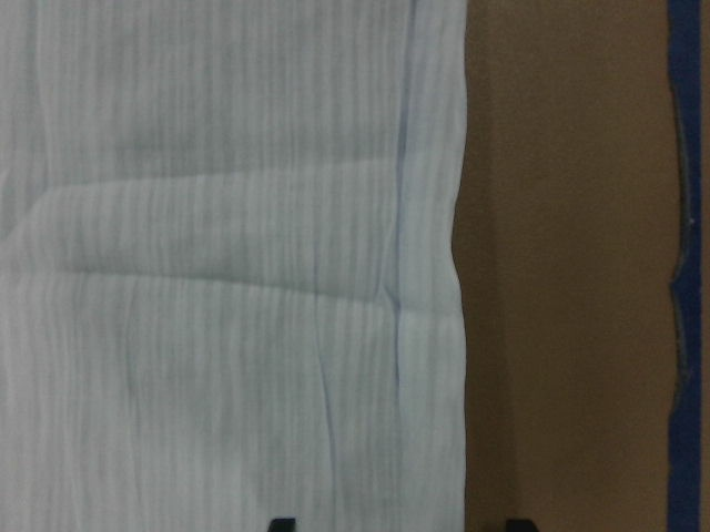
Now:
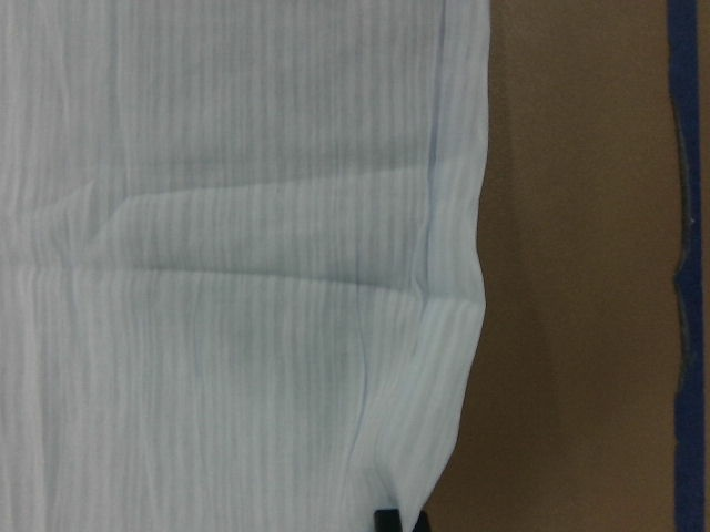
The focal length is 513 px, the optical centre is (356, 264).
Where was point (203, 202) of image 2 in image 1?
[137, 195]
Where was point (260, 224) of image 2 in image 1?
[203, 221]
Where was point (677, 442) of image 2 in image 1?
[670, 468]
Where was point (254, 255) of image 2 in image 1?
[197, 257]
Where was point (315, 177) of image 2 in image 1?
[267, 168]
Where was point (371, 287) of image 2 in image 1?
[331, 297]
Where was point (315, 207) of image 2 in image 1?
[267, 202]
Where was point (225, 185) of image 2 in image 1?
[163, 176]
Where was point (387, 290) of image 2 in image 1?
[350, 301]
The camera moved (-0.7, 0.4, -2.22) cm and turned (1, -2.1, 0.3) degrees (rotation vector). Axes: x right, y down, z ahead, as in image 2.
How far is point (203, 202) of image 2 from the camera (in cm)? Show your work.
Match in image 1: (137, 195)
Lens distortion: small
Corrected for the turn = (137, 195) rotated by (-1, 2.1, -0.3) degrees = (159, 206)
Disparity in x = 159 − 203 = -44 px
Pixels from centre = 159 − 356 = -197 px
Depth = (focal length × move right − pixels from centre × move ahead) ÷ disparity = (513 × (-0.7) − (-197) × (-2.22)) ÷ (-44) = (-359.1 − 437.34) ÷ (-44) = -796.44 ÷ (-44) = 18.1 cm
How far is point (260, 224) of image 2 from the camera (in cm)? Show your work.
Match in image 1: (203, 221)
Lens distortion: small
Corrected for the turn = (203, 221) rotated by (-1, 2.1, -0.3) degrees = (223, 231)
Disparity in x = 223 − 260 = -37 px
Pixels from centre = 223 − 356 = -133 px
Depth = (focal length × move right − pixels from centre × move ahead) ÷ disparity = (513 × (-0.7) − (-133) × (-2.22)) ÷ (-37) = (-359.1 − 295.26) ÷ (-37) = -654.36 ÷ (-37) = 17.7 cm
